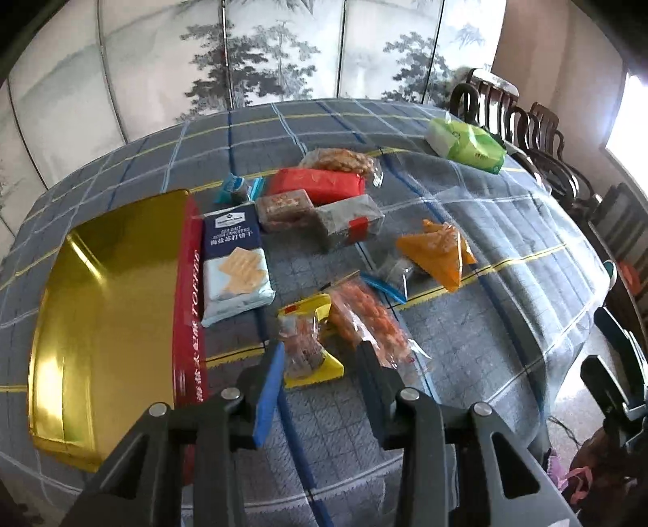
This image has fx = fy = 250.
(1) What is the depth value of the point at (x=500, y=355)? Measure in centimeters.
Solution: 16.9
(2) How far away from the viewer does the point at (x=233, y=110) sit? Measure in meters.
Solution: 0.457
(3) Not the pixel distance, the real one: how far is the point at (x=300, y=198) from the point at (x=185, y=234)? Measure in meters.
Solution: 0.113
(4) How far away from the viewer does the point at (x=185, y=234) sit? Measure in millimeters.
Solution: 168
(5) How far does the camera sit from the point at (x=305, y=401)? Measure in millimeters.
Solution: 149
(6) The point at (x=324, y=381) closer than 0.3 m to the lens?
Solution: yes
